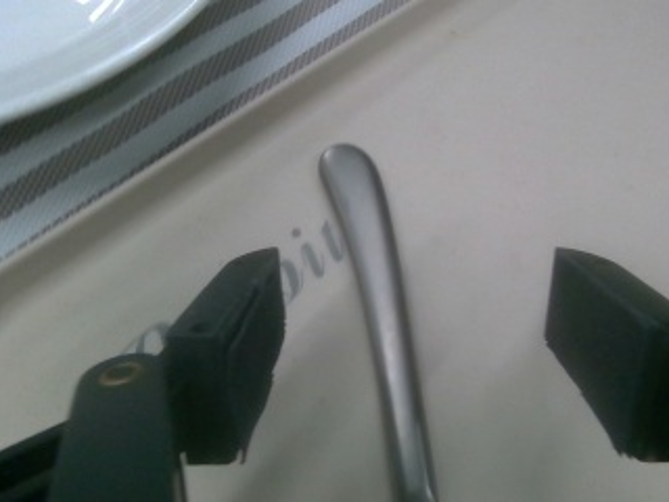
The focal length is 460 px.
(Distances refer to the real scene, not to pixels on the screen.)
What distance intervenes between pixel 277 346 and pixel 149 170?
0.080 m

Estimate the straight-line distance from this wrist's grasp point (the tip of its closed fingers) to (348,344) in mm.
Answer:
31

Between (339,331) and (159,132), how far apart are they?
3.73 inches

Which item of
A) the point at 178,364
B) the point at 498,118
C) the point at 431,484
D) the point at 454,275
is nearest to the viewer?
the point at 178,364

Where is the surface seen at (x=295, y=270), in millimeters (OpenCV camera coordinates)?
(-11, 6, 140)

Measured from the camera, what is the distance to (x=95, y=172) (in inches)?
6.17

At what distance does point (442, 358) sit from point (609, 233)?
0.241 ft

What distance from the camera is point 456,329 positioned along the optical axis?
0.133 m

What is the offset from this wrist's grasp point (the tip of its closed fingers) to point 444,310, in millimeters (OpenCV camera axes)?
(14, 10, 23)

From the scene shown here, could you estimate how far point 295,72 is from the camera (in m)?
0.175

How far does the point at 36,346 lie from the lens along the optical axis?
131 mm

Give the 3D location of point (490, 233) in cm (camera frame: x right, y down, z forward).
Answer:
(5.1, -0.6, 14.5)

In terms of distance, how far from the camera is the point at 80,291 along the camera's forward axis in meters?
0.137

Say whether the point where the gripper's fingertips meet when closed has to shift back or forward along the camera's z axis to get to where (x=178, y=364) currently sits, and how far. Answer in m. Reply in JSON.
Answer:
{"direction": "back", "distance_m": 0.043}

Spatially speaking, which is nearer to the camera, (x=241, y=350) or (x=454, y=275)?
(x=241, y=350)

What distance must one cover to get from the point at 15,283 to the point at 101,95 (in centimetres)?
7.5

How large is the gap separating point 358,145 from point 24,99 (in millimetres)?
96

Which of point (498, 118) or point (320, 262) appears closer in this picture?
point (320, 262)

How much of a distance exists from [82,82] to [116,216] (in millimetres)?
38

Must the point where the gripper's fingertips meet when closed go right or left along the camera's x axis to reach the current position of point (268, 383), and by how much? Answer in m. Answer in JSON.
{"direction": "left", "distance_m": 0.031}

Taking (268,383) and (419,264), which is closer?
(268,383)

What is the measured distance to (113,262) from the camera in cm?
14.1

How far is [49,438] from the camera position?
0.065m

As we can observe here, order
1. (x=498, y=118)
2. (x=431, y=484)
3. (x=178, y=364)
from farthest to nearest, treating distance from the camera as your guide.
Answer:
(x=498, y=118) > (x=431, y=484) > (x=178, y=364)

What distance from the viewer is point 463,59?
0.573 ft

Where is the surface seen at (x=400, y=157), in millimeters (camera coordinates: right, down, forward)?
(23, -32, 156)

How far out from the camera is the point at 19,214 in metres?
0.151
